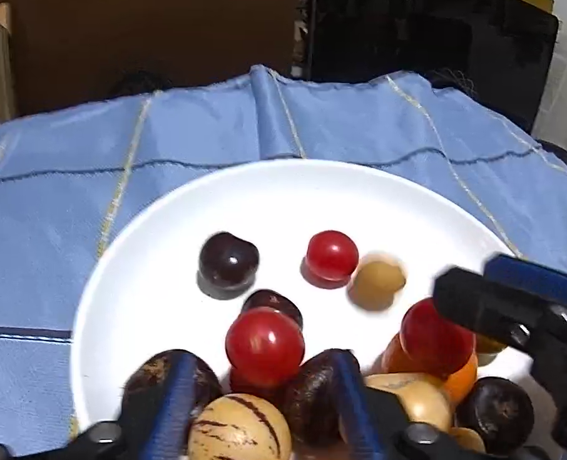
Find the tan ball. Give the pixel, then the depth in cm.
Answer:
[376,282], 20.1 cm

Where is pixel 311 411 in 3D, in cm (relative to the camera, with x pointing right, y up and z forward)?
(1.1, -6.8, 13.3)

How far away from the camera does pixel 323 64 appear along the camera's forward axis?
1.054m

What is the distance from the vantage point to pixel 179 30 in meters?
0.954

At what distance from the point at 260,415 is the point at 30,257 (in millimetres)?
199

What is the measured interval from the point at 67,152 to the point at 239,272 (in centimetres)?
23.7

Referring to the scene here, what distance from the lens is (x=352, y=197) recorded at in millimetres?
263

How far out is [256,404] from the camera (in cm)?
12.8

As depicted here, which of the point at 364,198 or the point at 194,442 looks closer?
the point at 194,442

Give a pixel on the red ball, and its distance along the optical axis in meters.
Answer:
[265, 345], 0.136 meters

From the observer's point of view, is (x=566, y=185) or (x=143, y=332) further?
(x=566, y=185)

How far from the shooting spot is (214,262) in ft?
0.644

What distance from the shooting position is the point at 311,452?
0.146 m

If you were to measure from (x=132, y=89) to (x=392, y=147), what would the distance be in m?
0.911

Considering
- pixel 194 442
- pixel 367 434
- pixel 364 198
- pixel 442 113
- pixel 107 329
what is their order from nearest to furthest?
pixel 367 434 → pixel 194 442 → pixel 107 329 → pixel 364 198 → pixel 442 113

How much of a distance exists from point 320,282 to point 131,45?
100.5 cm

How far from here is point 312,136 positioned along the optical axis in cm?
35.5

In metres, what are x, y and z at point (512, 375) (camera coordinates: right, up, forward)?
(0.132, -0.079, 0.180)

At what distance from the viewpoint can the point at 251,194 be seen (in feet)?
0.814

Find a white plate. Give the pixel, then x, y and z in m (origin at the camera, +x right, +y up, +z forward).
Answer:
[156, 242], at (-0.071, -0.006, 0.207)
